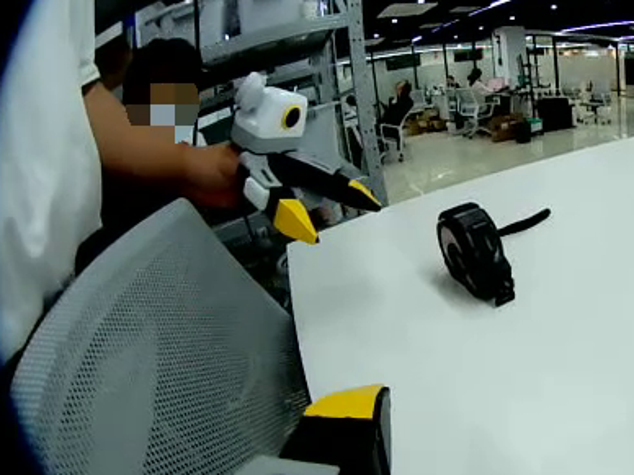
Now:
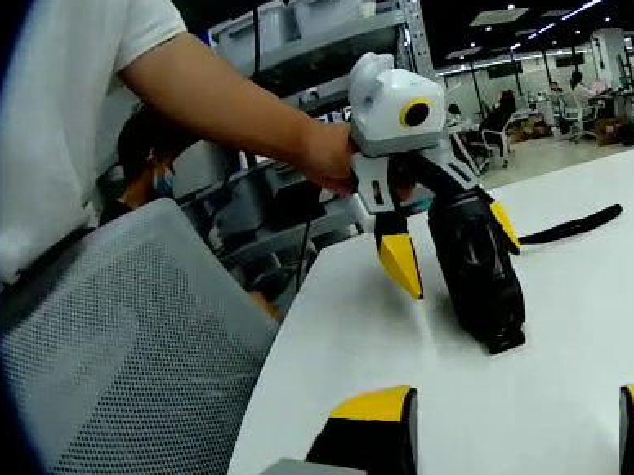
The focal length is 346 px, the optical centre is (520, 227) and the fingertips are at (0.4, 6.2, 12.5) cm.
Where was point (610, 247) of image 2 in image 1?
[541, 248]
